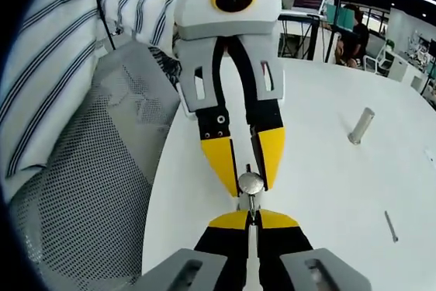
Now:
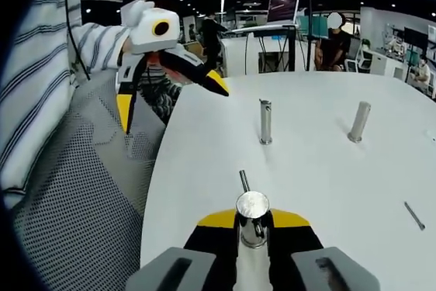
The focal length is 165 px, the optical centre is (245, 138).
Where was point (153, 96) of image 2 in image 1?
[170, 65]
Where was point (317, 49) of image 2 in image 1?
[339, 40]
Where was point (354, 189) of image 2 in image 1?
[342, 187]
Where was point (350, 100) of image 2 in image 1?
[358, 101]
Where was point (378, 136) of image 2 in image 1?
[377, 142]
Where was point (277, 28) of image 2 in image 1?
[301, 16]
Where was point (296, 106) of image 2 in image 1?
[307, 97]
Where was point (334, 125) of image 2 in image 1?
[338, 123]
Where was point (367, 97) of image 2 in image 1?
[377, 101]
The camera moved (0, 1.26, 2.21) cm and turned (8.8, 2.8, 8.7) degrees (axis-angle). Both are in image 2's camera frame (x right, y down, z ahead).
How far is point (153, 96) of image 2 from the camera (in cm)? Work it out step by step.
In image 1: (170, 65)
Lens distortion: too large to triangulate
Depth ≈ 70.1 cm
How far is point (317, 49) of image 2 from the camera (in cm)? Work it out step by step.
In image 1: (339, 40)
Lens distortion: too large to triangulate
Depth ≈ 178.7 cm
